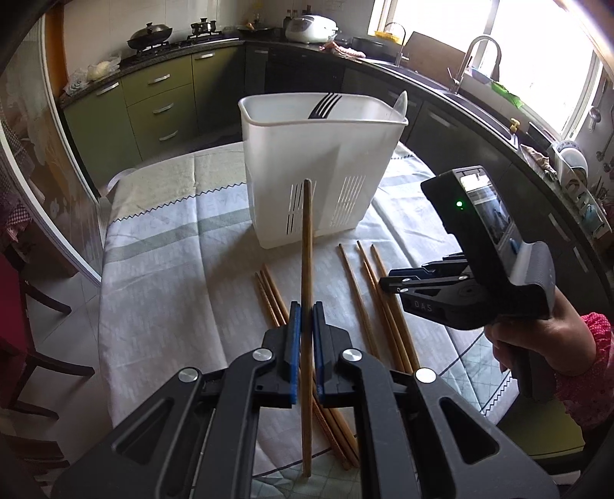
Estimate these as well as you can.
Prompt: Could you estimate how far the spot at (183, 323) is from the camera in cm?
Response: 20.8

Prompt: How much extra distance from the camera does the spot at (446, 146) have compared with the spot at (431, 229) in cm?
Response: 39.1

Prompt: What distance is the spot at (160, 233) from the camera at in cm?
Response: 26.3

Prompt: What's farther from the viewpoint: the spot at (243, 342) or the spot at (222, 236)?
Response: spot at (222, 236)

